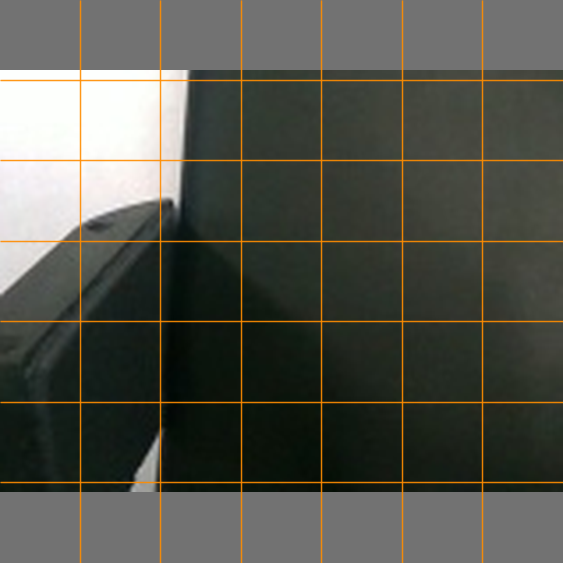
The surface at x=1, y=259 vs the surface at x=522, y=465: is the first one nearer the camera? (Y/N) N.
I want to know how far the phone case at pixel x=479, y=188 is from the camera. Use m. 0.078 m.
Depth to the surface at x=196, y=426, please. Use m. 0.084 m.
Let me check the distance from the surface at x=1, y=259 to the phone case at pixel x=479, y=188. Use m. 0.113 m.
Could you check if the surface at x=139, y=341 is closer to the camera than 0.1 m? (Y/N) Y.
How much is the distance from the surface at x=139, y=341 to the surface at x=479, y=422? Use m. 0.035 m.
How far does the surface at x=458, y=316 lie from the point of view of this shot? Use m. 0.078 m.
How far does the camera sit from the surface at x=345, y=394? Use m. 0.080 m.
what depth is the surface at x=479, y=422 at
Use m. 0.077 m.
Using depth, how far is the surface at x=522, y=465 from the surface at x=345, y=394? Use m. 0.019 m.
